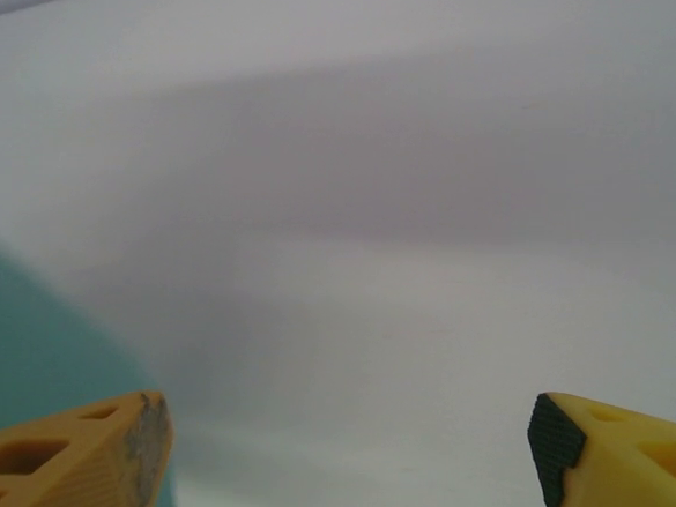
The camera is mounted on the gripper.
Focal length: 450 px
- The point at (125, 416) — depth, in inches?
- 3.2 in.
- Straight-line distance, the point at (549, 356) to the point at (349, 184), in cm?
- 17.4 cm.
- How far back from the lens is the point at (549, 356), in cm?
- 24.7 cm.
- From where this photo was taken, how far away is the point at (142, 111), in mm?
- 447 mm.
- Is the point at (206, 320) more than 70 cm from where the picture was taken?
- No.
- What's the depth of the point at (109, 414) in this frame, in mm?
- 83 mm.
